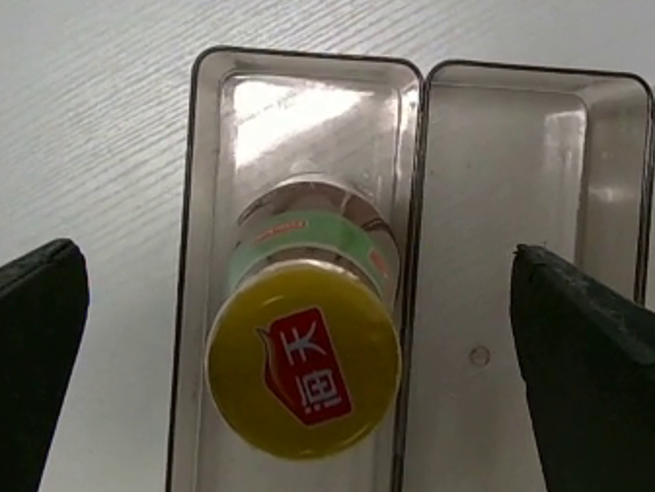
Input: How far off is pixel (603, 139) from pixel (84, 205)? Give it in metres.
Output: Close to 0.217 m.
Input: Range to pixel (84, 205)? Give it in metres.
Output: It's 0.315 m away.
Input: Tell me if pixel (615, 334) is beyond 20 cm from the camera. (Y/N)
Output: N
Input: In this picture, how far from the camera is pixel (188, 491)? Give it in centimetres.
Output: Maybe 33.0 cm.
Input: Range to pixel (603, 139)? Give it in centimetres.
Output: Close to 31.6 cm.
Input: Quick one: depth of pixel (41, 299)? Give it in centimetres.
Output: Maybe 12.8 cm.
